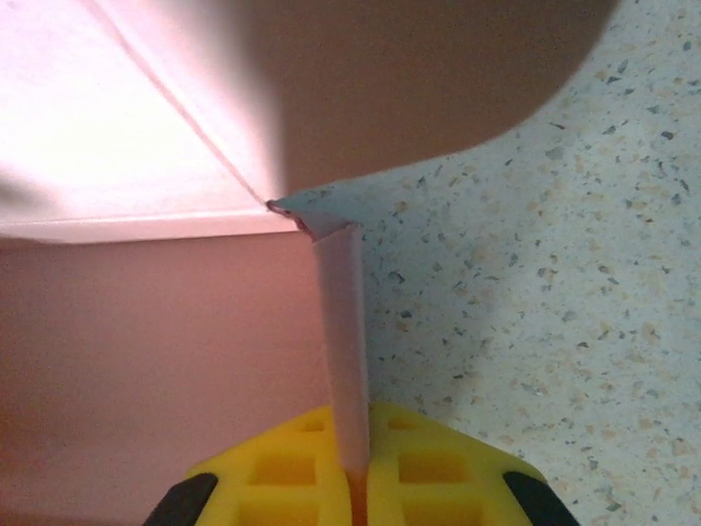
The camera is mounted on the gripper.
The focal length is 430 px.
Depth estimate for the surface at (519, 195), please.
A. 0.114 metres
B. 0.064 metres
A
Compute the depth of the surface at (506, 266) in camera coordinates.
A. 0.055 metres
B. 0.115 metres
B
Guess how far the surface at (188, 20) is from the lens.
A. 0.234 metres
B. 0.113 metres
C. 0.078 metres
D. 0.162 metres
B
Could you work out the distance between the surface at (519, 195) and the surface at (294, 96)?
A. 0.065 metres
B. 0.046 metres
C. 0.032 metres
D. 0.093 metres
A
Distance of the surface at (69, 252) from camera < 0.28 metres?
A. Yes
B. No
A
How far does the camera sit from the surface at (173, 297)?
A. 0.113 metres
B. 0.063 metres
A
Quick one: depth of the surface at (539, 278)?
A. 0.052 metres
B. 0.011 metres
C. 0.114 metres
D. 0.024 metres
C
